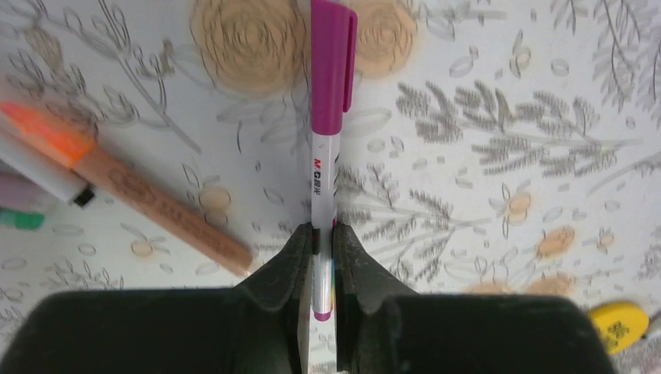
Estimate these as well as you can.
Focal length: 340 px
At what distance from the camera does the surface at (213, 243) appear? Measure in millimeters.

Approximately 140 mm.

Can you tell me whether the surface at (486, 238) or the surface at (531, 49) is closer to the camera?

The surface at (531, 49).

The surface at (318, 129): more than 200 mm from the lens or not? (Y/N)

N

